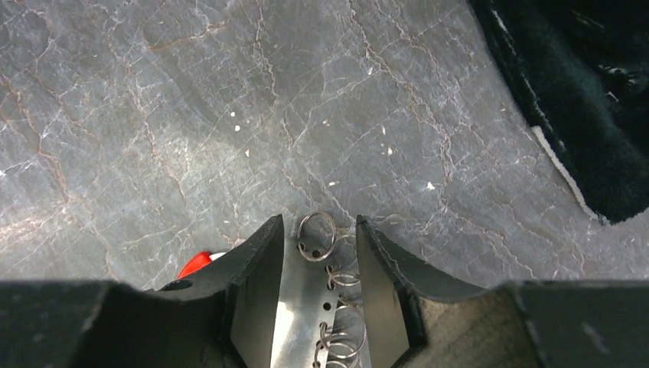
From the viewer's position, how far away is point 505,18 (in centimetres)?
14.6

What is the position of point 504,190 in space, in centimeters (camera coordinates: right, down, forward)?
(8.8, 0.3, 16.0)

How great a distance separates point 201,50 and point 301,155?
0.244 feet

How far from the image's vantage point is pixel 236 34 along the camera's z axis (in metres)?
0.17

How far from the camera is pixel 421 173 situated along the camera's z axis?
16.2cm

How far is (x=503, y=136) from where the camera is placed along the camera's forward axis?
0.524ft

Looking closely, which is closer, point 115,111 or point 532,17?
point 532,17

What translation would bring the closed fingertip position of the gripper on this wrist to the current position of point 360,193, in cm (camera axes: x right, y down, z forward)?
(2.0, -1.3, 1.5)

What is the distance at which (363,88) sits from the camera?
163 mm

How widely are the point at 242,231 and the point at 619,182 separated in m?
0.17

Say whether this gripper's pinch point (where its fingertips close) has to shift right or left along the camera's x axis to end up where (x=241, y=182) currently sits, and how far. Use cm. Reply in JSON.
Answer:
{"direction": "left", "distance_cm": 4.0}

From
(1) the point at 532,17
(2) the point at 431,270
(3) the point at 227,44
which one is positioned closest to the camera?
(2) the point at 431,270

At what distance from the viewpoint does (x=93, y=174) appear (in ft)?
0.56

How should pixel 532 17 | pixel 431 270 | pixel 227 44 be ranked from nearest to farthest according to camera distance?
1. pixel 431 270
2. pixel 532 17
3. pixel 227 44

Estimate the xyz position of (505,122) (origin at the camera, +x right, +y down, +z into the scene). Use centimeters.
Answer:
(8.9, -3.0, 15.9)

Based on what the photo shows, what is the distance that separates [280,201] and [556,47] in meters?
0.14

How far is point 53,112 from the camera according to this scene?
0.17 m

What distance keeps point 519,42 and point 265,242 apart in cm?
14.0

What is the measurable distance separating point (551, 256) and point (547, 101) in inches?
2.90

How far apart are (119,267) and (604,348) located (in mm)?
196

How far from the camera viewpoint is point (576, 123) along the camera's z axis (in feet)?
0.47

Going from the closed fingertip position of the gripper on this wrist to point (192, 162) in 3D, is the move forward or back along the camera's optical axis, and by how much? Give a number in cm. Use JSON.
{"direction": "forward", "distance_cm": 1.9}

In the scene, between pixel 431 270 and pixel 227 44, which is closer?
pixel 431 270

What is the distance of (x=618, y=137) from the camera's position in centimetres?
14.0

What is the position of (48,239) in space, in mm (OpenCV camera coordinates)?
(-146, 29, 174)

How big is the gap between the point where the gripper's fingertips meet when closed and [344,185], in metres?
0.03
